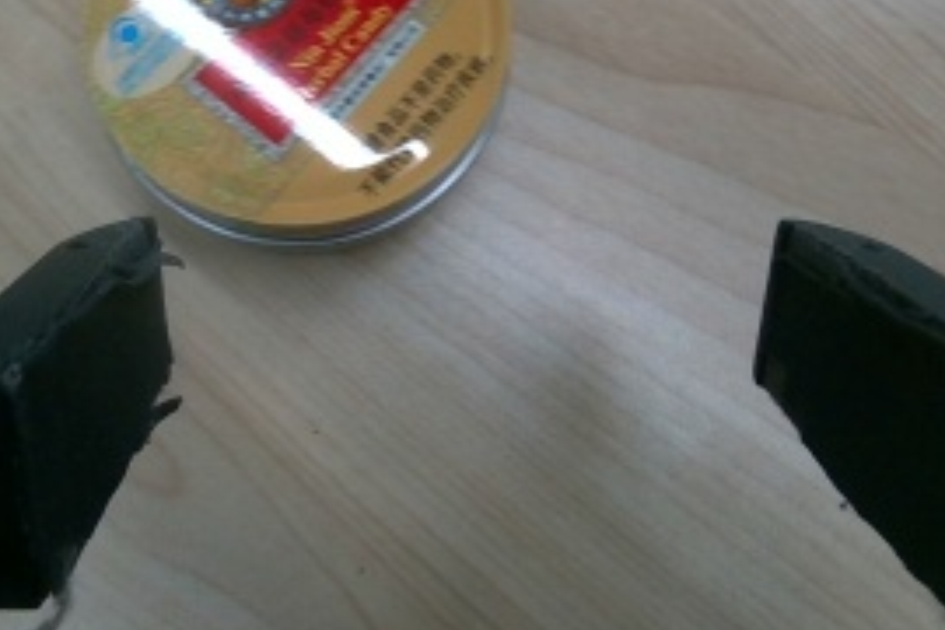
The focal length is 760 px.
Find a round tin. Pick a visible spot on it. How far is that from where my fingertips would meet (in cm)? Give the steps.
Where the fingertips would meet: at (461, 260), depth ≈ 11.2 cm
Round tin: at (295, 29), depth ≈ 12.1 cm
Forward = object depth - fingertip depth = 12.1 - 11.2 = 0.9 cm
Right of the fingertips ≈ -2.6 cm
Down from the fingertips ≈ -3.6 cm
Total distance = √(forward² + right² + down²) = √(0.9² + (-2.6)² + (-3.6)²) = 4.5 cm
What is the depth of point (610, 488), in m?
0.127
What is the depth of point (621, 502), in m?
0.127
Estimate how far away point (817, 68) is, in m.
0.148
